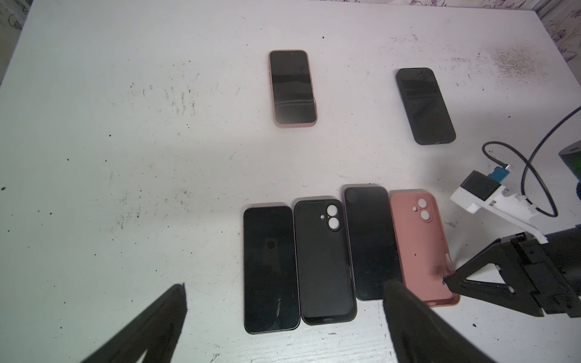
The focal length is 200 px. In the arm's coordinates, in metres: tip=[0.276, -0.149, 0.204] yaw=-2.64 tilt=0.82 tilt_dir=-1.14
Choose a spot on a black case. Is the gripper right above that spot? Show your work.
Black case: pixel (325, 285)
Spot straight below the gripper: (274, 273)
Gap right in the image ≈ 0.069 m
Gap up in the image ≈ -0.015 m
Image right, in the arm's axes = (cos(yaw), sin(yaw)) = (cos(-2.64), sin(-2.64)) = (-0.877, -0.481)
Image up, in the arm's axes = (-sin(yaw), cos(yaw)) = (0.481, -0.877)
Move = gap right × image right + gap up × image up = 0.069 × (-0.877, -0.481) + (-0.015) × (0.481, -0.877) = (-0.068, -0.020) m
Target = tip + move = (0.276, -0.149) + (-0.068, -0.020) = (0.208, -0.169) m
Length of the move = √((-0.068)² + (-0.020)²) = 0.071 m
Lined up (within 0.02 m)? 0.071 ≥ 0.02, so no
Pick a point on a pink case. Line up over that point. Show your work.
Pink case: pixel (422, 246)
Spot straight below the gripper: (274, 273)
Gap right in the image ≈ 0.221 m
Gap up in the image ≈ 0.031 m
Image right, in the arm's axes = (cos(yaw), sin(yaw)) = (cos(-2.64), sin(-2.64)) = (-0.877, -0.481)
Image up, in the arm's axes = (-sin(yaw), cos(yaw)) = (0.481, -0.877)
Move = gap right × image right + gap up × image up = 0.221 × (-0.877, -0.481) + 0.031 × (0.481, -0.877) = (-0.179, -0.133) m
Target = tip + move = (0.276, -0.149) + (-0.179, -0.133) = (0.097, -0.282) m
Length of the move = √((-0.179)² + (-0.133)²) = 0.223 m
Lined up already (within 0.02 m)? 0.223 ≥ 0.02, so no
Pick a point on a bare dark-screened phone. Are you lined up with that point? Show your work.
Bare dark-screened phone: pixel (376, 266)
Spot straight below the gripper: (274, 273)
Gap right in the image ≈ 0.143 m
Gap up in the image ≈ 0.006 m
Image right, in the arm's axes = (cos(yaw), sin(yaw)) = (cos(-2.64), sin(-2.64)) = (-0.877, -0.481)
Image up, in the arm's axes = (-sin(yaw), cos(yaw)) = (0.481, -0.877)
Move = gap right × image right + gap up × image up = 0.143 × (-0.877, -0.481) + 0.006 × (0.481, -0.877) = (-0.123, -0.074) m
Target = tip + move = (0.276, -0.149) + (-0.123, -0.074) = (0.153, -0.223) m
Length of the move = √((-0.123)² + (-0.074)²) = 0.144 m
Lined up (within 0.02 m)? 0.144 ≥ 0.02, so no
